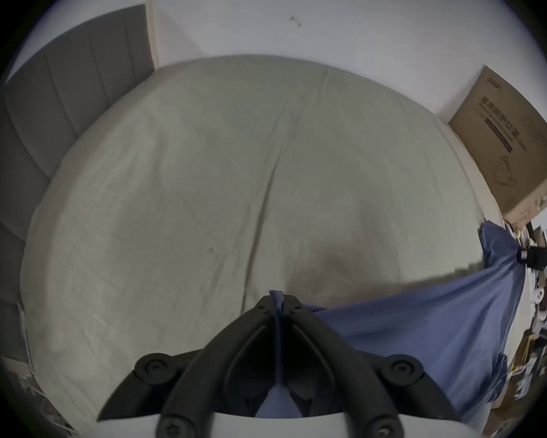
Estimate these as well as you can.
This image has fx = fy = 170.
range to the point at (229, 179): 7.2 inches.
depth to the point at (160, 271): 5.3 inches.
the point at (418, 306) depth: 5.2 inches.
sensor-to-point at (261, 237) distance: 6.2 inches.
